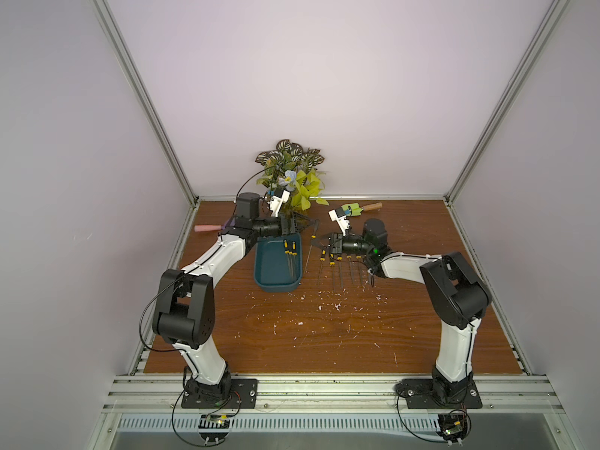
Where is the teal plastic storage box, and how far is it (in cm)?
(276, 272), 99.8 cm
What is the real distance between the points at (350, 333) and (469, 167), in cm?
81.8
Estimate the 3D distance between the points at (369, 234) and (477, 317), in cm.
31.2
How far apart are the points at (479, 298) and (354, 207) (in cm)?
70.3
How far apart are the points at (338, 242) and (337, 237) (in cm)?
3.1
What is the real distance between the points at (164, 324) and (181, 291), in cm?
6.4
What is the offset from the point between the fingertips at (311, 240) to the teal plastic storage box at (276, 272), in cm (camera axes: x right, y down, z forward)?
-12.8, 12.6, 14.1
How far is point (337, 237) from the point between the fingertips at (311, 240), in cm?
8.3
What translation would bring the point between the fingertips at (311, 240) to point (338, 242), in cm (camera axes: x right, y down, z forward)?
7.6, 0.3, -5.8
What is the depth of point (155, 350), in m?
0.469
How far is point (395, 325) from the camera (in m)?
0.876
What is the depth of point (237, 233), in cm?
68.2
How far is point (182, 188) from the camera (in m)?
1.192
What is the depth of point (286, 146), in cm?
102.7
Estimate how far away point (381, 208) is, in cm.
118.5
